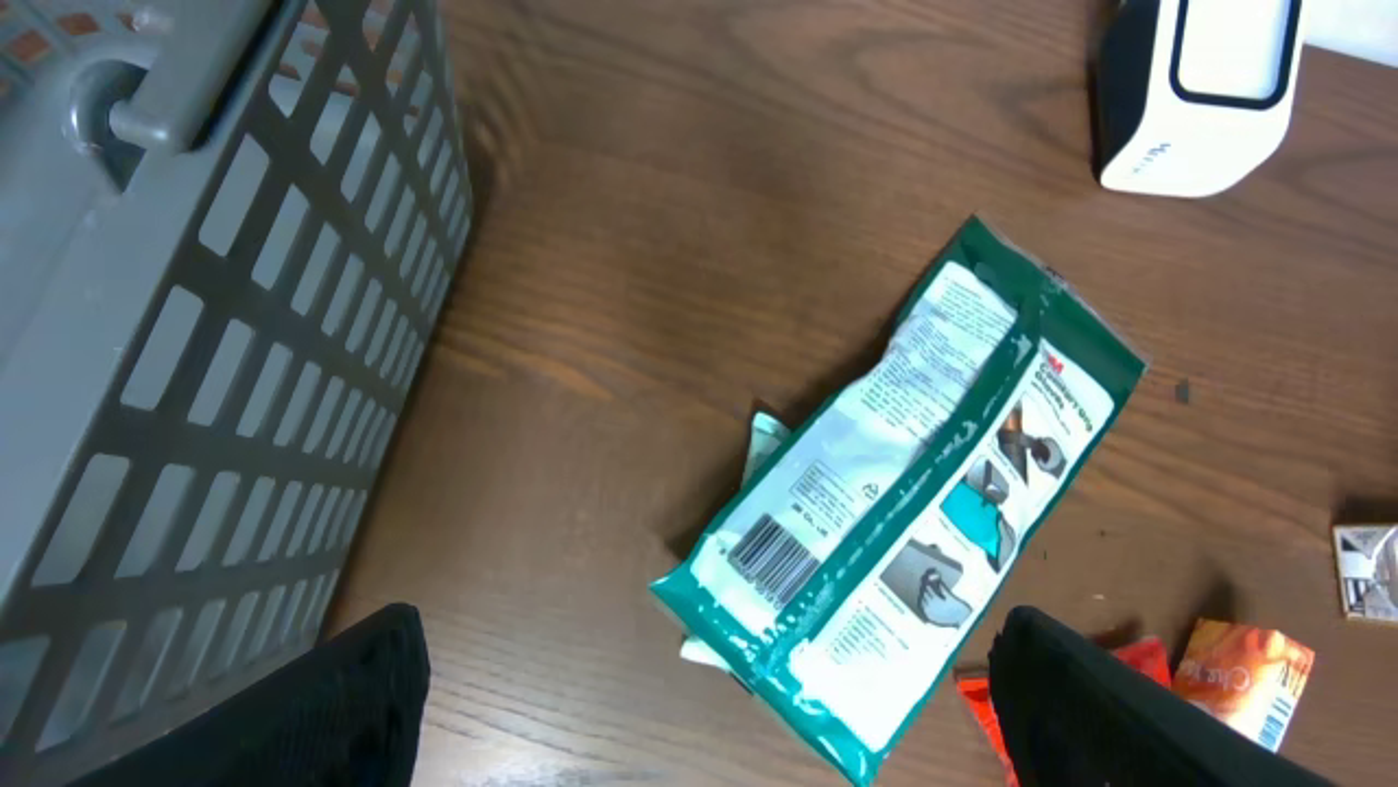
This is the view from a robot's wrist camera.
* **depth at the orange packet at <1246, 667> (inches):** 13.8
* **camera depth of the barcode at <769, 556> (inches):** 13.3
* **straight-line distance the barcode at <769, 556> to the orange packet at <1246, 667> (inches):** 9.7
